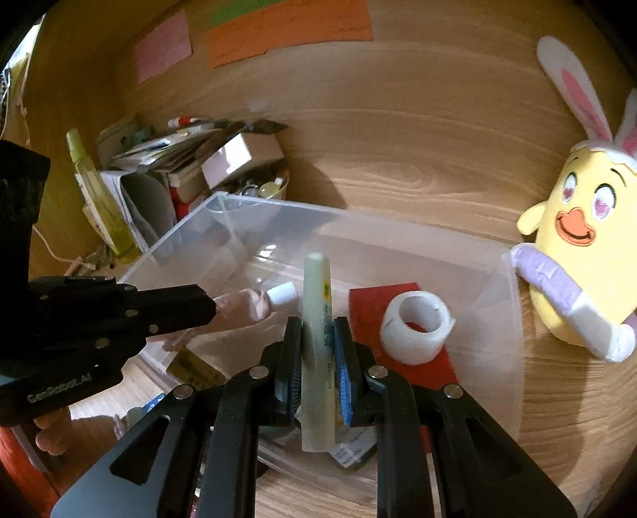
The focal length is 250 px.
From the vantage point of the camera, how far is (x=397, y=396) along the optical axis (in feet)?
0.218

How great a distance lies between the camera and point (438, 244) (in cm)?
15.6

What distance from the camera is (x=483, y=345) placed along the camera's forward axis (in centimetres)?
13.2

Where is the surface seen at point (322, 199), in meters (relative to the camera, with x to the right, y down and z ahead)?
(0.011, -0.085, 0.313)

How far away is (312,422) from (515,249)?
8.53 inches

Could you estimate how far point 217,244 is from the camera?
23.4 cm

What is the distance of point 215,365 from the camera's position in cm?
17.7

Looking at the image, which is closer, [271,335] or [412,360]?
[412,360]

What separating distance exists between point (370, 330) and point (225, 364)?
116mm

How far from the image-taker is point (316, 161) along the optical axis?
0.282m

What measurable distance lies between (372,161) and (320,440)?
0.263 m

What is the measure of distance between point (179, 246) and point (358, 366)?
0.588 feet

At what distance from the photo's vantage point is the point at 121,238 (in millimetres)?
276

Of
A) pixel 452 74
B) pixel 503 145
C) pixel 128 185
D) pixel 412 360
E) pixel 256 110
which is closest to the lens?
pixel 412 360

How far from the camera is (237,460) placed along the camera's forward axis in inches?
1.73

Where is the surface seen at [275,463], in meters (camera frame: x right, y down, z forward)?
(-0.014, 0.072, 0.068)

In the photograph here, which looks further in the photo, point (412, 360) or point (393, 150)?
point (393, 150)

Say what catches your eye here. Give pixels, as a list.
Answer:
- clear bin (513, 318)
- tape roll (416, 332)
